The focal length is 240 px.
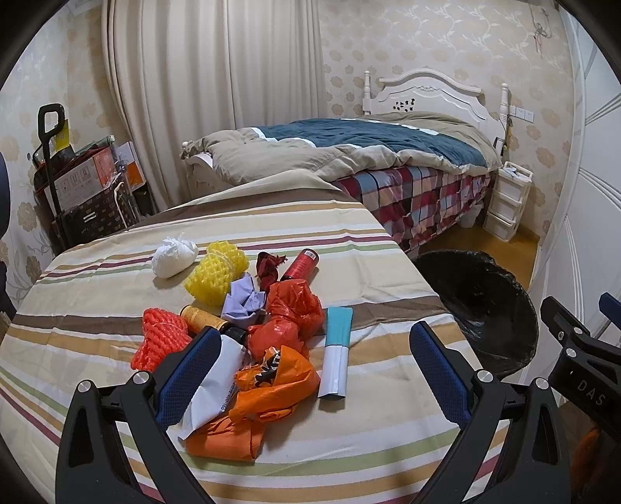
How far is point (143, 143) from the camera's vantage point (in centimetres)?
133.4

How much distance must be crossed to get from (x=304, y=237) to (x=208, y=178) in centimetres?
103.1

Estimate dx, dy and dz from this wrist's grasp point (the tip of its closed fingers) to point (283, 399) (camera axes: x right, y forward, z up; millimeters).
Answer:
(-17, 1, -53)

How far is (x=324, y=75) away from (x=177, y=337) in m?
2.784

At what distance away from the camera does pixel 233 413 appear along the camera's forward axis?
118 mm

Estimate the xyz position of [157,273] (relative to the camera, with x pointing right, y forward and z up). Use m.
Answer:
(-0.194, 0.254, -0.016)

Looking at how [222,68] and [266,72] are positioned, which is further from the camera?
[266,72]

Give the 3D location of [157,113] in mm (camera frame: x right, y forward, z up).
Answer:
(-1192, 1287, 1140)

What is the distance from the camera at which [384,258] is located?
283 millimetres

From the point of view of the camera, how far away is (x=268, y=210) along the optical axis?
15.78 inches

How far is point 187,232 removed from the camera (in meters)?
0.362

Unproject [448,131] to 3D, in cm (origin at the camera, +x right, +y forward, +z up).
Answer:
(99.2, 133.0, 93.6)

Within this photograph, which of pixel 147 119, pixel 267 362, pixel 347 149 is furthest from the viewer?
pixel 147 119

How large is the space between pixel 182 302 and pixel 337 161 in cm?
47.0

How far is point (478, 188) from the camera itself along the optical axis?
1.235 meters

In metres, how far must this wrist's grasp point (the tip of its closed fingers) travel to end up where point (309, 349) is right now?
0.072

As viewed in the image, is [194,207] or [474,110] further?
[474,110]

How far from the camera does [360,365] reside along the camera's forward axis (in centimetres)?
17.5

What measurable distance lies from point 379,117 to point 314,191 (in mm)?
1963

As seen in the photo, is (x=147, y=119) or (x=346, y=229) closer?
(x=346, y=229)

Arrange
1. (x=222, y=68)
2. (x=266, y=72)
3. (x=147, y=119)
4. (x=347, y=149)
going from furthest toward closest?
(x=266, y=72) → (x=222, y=68) → (x=147, y=119) → (x=347, y=149)

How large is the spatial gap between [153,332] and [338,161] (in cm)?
53.0

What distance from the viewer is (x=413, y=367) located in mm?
167

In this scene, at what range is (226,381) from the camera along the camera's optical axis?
0.486 feet

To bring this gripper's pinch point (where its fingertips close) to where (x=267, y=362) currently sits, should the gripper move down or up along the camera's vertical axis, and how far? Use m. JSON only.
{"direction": "down", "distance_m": 0.031}

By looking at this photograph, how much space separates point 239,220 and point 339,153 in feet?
1.071

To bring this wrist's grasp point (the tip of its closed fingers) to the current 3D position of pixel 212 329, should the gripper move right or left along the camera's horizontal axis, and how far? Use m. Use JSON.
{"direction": "left", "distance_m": 0.047}
